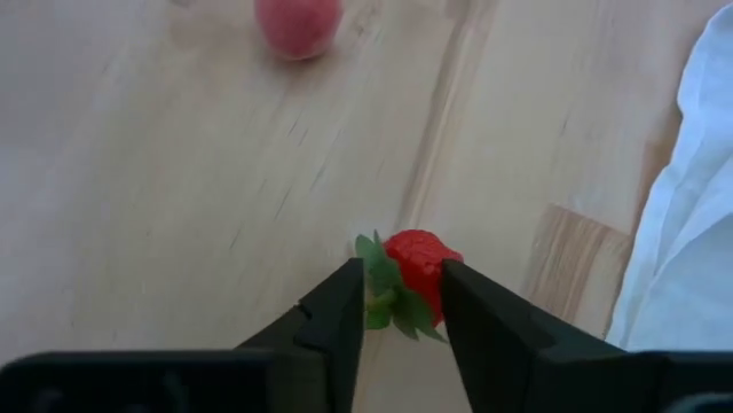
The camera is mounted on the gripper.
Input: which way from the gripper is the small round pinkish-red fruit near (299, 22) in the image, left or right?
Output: Left.
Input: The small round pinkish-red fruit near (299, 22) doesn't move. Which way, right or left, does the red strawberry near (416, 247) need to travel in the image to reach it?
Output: Left.
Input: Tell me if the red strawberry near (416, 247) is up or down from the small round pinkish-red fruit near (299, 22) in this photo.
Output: Down.
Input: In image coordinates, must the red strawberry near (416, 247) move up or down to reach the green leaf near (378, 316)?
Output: Down.
